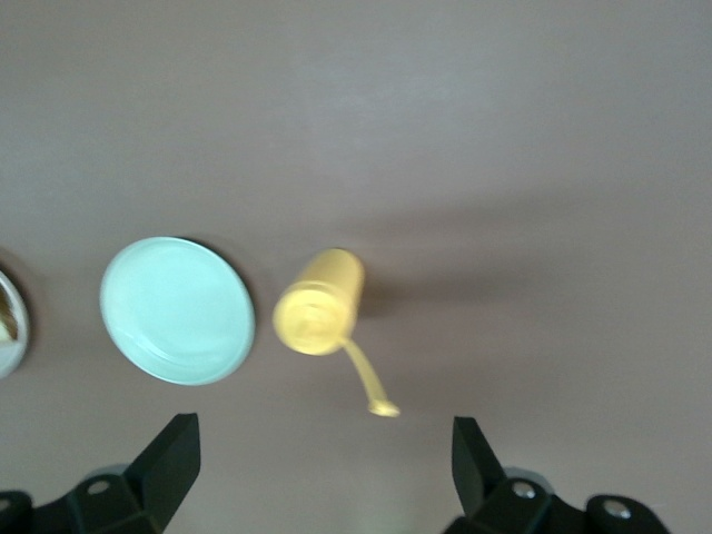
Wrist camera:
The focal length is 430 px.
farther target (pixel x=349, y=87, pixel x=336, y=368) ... pixel x=336, y=368
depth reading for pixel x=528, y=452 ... 56.9 cm
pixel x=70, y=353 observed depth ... 60.8 cm
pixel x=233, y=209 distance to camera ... 52.6 cm
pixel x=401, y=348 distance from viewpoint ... 54.9 cm
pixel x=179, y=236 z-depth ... 54.3 cm
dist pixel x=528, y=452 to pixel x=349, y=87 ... 51.2 cm
